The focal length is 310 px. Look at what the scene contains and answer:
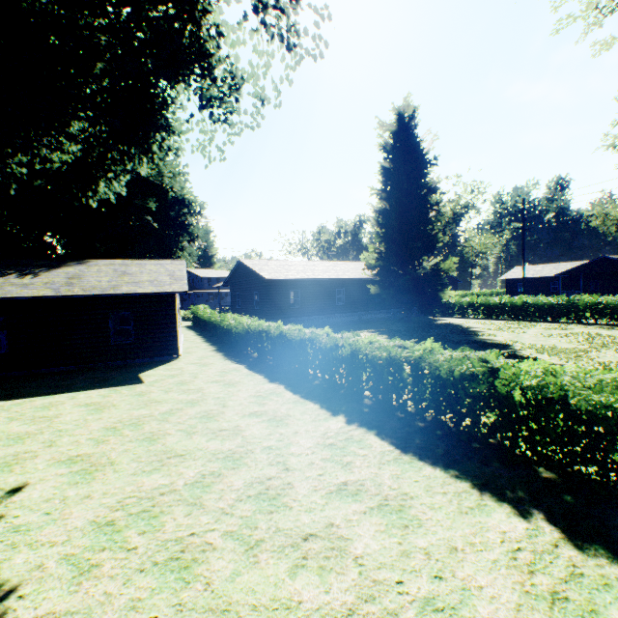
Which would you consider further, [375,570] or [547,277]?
[547,277]

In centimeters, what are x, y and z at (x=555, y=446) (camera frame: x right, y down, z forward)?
(383, 214, 480)

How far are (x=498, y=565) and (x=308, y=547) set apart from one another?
2245 mm

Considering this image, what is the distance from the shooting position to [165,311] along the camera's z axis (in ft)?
53.4

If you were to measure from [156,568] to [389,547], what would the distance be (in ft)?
9.42

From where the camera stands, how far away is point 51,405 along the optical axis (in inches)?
389

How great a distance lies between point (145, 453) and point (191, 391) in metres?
4.23

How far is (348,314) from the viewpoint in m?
30.4

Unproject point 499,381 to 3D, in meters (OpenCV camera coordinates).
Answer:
(3.62, 1.38, 5.87)

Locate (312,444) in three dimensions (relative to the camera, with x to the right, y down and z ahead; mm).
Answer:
(73, 2914, 6637)

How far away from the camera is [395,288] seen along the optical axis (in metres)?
30.3

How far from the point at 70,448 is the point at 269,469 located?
4.75m

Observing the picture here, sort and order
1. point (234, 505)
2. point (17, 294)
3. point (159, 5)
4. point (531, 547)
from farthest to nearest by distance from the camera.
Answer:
point (17, 294) > point (159, 5) > point (234, 505) > point (531, 547)

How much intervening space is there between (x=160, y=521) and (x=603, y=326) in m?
28.5

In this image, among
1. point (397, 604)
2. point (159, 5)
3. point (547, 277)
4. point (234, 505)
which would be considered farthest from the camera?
point (547, 277)

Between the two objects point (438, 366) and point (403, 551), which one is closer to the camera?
point (403, 551)

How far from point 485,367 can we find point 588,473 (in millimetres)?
2174

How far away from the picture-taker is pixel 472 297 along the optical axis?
32.0 meters

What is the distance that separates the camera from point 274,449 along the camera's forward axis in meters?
6.49

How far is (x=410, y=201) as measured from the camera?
27.7 meters

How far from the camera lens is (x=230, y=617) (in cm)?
313

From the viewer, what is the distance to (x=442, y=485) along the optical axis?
5098 mm

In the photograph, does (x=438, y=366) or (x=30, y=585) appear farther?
(x=438, y=366)
